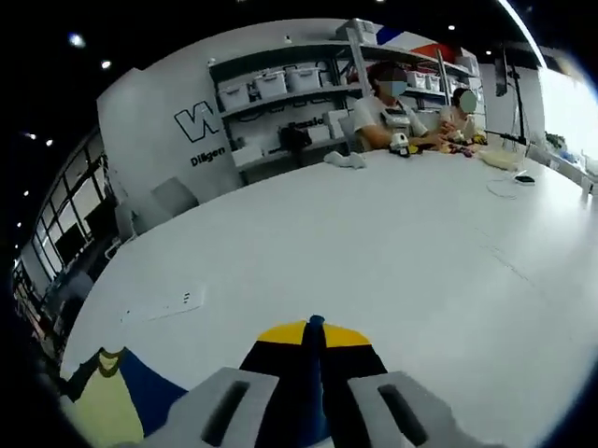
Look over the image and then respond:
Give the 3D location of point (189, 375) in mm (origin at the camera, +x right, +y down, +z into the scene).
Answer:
(-148, 173, 160)

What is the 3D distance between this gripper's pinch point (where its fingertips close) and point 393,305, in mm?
113

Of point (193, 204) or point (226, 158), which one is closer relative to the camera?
point (193, 204)

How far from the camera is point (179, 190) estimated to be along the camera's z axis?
5.235 ft

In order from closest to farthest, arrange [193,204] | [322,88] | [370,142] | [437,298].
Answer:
[437,298], [370,142], [322,88], [193,204]

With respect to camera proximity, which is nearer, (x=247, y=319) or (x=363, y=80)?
(x=247, y=319)

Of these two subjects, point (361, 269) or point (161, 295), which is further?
point (161, 295)

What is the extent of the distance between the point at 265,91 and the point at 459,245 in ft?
6.122

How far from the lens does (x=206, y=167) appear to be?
2087 millimetres

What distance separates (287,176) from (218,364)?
69.7 centimetres

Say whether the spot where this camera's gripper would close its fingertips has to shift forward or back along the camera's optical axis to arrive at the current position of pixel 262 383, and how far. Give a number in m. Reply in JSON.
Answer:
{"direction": "back", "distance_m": 0.072}

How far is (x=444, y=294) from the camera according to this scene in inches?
7.36

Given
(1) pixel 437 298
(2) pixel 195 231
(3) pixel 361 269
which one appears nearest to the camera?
(1) pixel 437 298

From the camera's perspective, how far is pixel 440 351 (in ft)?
0.444

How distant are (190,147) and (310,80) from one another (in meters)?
1.577

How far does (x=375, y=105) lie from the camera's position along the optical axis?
0.889 m

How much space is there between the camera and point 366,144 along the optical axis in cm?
95.9

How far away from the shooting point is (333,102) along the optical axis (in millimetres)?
2154

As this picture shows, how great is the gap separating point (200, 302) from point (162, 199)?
5.267ft

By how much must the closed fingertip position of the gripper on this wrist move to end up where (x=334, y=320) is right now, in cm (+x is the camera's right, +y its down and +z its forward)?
(1.5, 4.1, 7.7)

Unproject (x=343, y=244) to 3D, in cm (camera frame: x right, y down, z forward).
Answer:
(5.4, 1.6, 31.8)

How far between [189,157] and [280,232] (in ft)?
7.558

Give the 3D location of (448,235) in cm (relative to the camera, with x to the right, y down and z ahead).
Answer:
(22.5, 0.2, 26.6)

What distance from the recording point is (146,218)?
6.175ft

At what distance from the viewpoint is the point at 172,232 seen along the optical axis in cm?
57.6

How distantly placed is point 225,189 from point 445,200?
2.391 metres

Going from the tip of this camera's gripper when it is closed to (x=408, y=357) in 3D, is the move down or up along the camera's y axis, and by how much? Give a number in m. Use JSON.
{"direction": "down", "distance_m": 0.062}
